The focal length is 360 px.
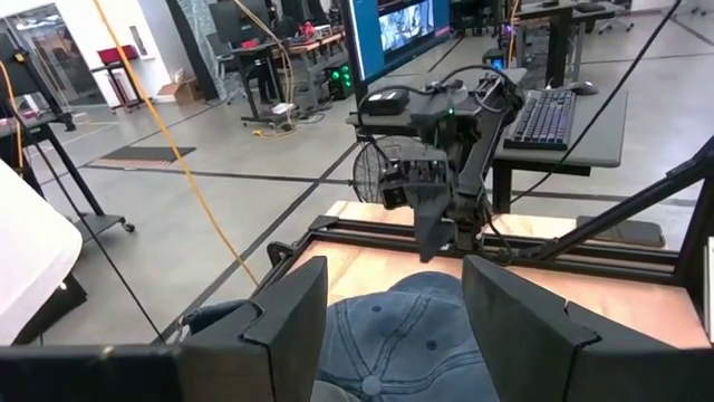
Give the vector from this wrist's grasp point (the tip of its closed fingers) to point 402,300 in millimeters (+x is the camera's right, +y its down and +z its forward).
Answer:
(30, 73, 235)

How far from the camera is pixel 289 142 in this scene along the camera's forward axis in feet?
13.457

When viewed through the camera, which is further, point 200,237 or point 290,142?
point 290,142

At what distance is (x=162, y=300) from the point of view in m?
2.063

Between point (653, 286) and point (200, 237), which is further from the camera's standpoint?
point (200, 237)

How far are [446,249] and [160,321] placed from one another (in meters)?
1.795

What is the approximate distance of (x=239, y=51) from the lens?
13.962 ft

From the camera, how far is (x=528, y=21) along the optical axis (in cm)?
308.2

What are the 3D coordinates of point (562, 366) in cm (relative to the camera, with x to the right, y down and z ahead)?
(3.5, 2.8, 6.2)

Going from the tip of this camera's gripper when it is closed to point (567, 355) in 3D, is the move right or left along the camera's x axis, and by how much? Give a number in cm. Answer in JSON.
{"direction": "right", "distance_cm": 2.5}

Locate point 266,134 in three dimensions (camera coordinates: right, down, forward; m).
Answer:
(-1.167, -0.872, 4.498)

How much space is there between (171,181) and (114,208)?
54.7 cm

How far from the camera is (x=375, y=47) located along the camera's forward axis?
1.099m

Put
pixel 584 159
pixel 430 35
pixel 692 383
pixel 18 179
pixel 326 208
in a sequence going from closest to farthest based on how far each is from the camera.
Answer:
pixel 692 383, pixel 18 179, pixel 584 159, pixel 430 35, pixel 326 208

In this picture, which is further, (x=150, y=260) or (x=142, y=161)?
(x=142, y=161)

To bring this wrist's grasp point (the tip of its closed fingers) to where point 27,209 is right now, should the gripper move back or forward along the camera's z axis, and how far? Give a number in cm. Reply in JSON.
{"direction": "forward", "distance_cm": 14.3}

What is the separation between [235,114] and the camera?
17.684 feet

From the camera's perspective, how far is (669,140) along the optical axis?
2750 mm

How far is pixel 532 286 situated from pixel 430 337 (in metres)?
0.251

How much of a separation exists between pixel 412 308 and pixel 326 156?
332.4 centimetres

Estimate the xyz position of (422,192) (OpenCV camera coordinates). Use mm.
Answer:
(80, -15, 466)

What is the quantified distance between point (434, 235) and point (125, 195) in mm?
3757

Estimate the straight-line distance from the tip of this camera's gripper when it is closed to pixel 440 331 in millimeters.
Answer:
235

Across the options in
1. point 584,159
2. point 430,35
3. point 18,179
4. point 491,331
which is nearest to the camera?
point 491,331

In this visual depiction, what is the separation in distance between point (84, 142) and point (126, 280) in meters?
3.917

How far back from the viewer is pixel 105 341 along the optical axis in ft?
6.094

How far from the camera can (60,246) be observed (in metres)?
0.262
